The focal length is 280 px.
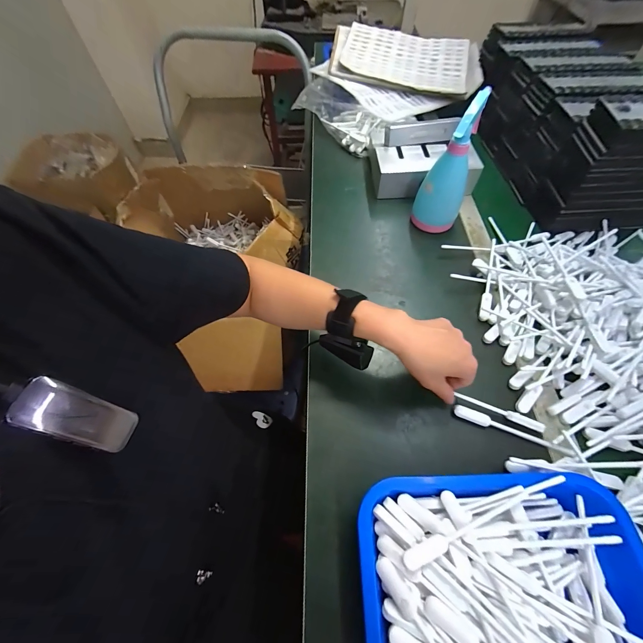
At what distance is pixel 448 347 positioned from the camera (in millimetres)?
317

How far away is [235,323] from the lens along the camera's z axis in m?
0.695

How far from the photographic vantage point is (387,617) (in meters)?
0.252

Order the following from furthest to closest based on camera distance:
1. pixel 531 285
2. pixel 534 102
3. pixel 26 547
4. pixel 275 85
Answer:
1. pixel 275 85
2. pixel 534 102
3. pixel 531 285
4. pixel 26 547

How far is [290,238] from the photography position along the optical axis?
0.683 metres

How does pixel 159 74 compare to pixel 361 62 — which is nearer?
pixel 361 62

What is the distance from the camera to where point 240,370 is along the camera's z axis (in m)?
0.729

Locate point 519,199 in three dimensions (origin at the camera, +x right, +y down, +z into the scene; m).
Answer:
(0.411, -0.253, 0.591)

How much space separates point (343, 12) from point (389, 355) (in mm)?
1353

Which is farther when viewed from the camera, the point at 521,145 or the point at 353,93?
the point at 353,93

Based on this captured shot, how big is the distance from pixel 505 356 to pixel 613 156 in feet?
1.111

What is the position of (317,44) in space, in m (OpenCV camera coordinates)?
(-0.012, -0.971, 0.994)

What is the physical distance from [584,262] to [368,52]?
0.723m

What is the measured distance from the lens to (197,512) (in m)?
0.266

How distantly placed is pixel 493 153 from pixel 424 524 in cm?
75.9

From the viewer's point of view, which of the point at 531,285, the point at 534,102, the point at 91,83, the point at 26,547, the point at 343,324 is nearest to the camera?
the point at 26,547

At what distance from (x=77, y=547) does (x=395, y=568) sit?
0.256 metres

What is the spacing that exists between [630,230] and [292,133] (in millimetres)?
1242

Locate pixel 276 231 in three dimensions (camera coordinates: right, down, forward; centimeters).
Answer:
(-10.4, -21.0, 66.3)

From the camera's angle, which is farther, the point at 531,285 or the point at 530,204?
the point at 530,204

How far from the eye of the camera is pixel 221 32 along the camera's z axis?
2.591 feet

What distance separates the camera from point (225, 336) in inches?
27.60

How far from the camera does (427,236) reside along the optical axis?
1.777ft
